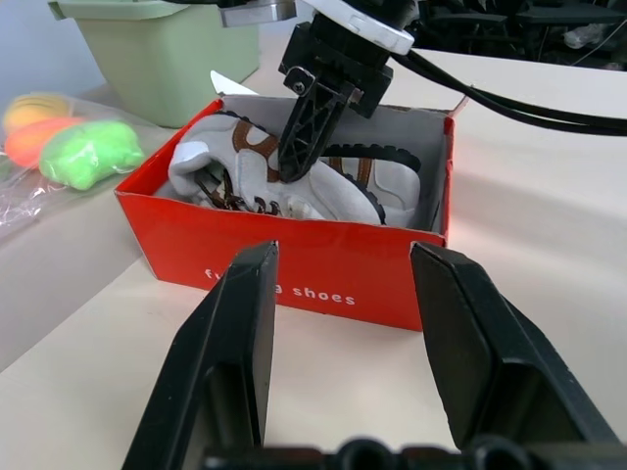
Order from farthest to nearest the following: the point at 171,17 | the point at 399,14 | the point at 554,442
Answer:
the point at 171,17 > the point at 399,14 > the point at 554,442

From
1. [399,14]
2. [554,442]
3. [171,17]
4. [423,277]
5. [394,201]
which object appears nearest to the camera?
[554,442]

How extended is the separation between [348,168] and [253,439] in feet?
0.69

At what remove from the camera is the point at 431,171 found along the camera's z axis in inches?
11.04

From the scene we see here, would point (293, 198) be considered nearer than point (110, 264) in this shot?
Yes

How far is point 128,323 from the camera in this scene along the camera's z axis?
24.8cm

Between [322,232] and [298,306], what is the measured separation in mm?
71

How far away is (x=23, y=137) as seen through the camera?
0.37m

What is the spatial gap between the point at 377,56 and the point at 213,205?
0.13 meters

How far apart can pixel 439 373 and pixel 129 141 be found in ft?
1.21

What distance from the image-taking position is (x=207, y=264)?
0.788 ft

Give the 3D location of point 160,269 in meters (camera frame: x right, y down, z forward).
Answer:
(-0.104, 0.023, 0.260)

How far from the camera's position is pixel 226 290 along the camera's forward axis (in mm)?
72

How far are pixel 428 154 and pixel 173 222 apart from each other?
0.18 meters

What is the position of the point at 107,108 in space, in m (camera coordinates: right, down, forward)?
(-0.253, -0.158, 0.465)

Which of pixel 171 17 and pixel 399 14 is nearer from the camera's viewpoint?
pixel 399 14

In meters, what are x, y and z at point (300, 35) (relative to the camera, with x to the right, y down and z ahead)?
(-0.007, -0.106, 0.201)

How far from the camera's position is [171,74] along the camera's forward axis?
39.7cm

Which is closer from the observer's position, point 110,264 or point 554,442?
point 554,442

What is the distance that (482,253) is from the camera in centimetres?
27.4

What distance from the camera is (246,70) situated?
0.54 meters

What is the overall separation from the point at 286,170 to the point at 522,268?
0.17 m

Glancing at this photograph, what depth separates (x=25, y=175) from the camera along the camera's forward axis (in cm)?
33.9
